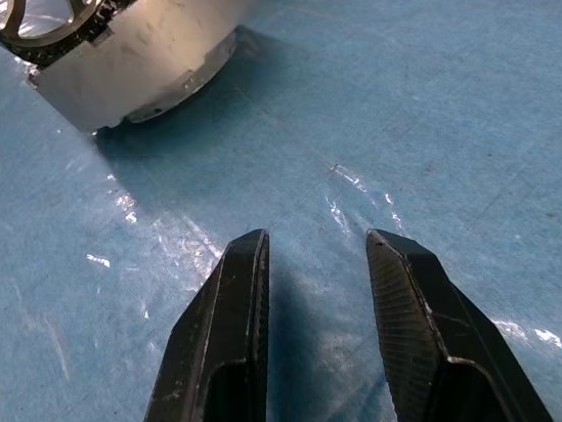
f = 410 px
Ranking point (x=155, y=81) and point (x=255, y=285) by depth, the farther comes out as point (x=155, y=81).
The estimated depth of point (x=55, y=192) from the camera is 16 centimeters.
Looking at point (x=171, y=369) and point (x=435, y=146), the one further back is point (x=435, y=146).
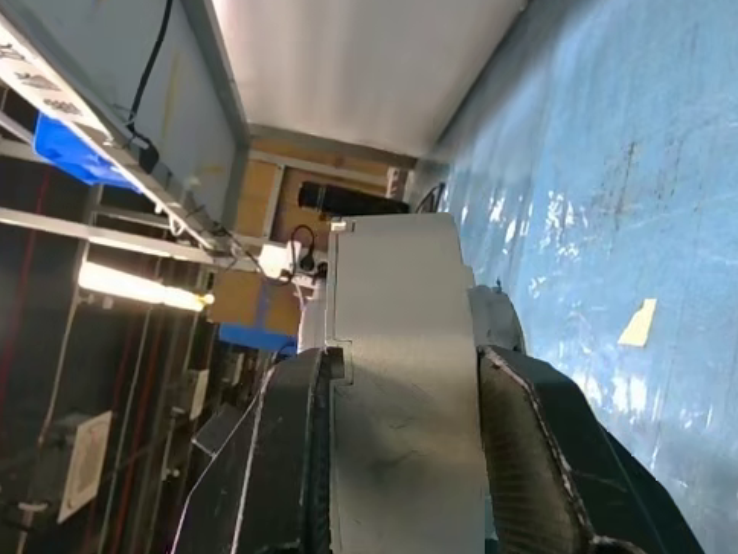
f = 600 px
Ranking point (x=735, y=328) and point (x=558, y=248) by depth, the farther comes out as point (x=558, y=248).
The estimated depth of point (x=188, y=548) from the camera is 6 centimeters.
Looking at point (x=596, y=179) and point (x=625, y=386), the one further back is point (x=596, y=179).
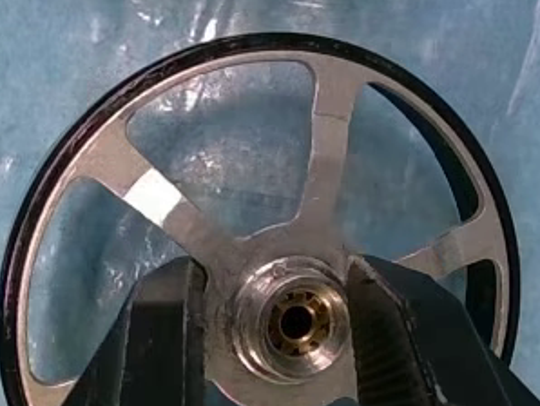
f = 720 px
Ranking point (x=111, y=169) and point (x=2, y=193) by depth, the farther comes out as point (x=2, y=193).
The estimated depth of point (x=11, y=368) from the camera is 10 centimeters.
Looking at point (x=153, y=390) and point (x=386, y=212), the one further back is point (x=386, y=212).
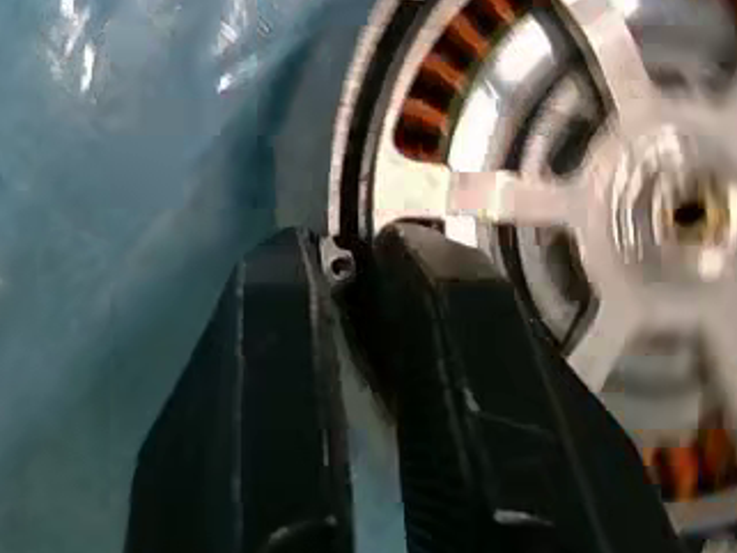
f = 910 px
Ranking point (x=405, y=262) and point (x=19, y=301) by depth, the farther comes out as point (x=19, y=301).
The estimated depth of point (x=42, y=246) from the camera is 12 centimeters.
